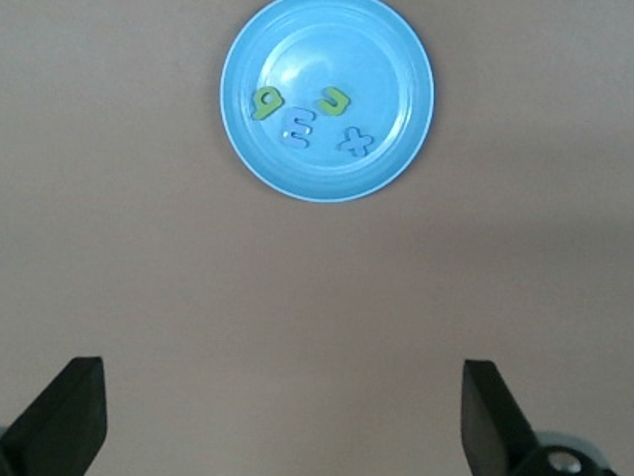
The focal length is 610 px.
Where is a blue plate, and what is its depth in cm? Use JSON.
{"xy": [327, 83], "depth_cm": 58.3}
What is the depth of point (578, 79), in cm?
58.1
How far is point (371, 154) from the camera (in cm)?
58.6
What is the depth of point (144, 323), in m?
0.629
